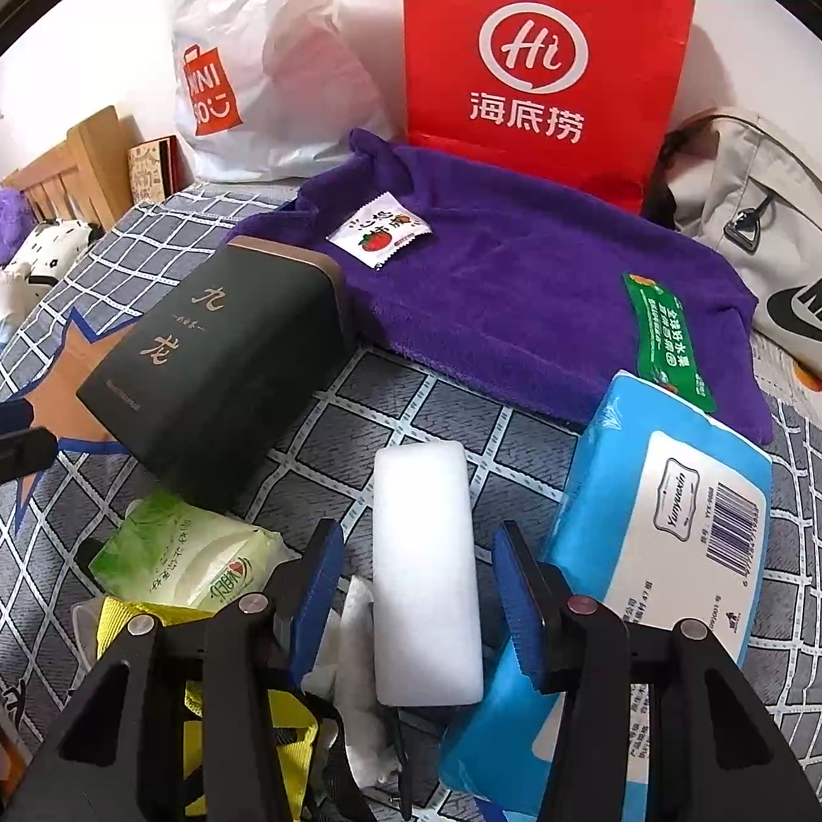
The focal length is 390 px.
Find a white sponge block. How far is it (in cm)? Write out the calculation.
Location: (427, 570)
Opposite edges: (372, 577), (477, 572)
Size in the image = sqrt((477 - 372)**2 + (577 - 572)**2) = 105 px
True size ~ 2.8 cm
Distance = focal length * true size / size in the image = 390 * 2.8 / 105 = 10.4 cm
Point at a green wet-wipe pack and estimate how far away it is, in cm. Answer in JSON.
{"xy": [189, 557], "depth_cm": 11.2}
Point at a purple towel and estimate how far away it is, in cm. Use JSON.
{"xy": [524, 285], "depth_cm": 23.8}
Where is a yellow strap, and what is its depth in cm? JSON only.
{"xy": [294, 729], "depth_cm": 9.4}
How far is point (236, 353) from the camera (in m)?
0.135
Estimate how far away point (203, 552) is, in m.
0.114
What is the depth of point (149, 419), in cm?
11.7
